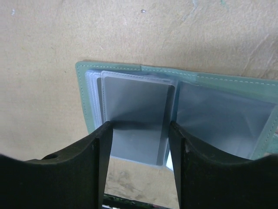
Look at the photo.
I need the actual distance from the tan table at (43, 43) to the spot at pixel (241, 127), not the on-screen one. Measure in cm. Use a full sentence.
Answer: The tan table at (43, 43) and the spot at pixel (241, 127) are 18.2cm apart.
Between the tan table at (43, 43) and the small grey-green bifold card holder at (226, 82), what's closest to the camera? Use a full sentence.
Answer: Weighing the tan table at (43, 43) against the small grey-green bifold card holder at (226, 82) for camera distance, the nearer is the small grey-green bifold card holder.
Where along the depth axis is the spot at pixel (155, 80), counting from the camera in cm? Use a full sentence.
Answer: The camera sees the spot at pixel (155, 80) at a depth of 12.8cm.
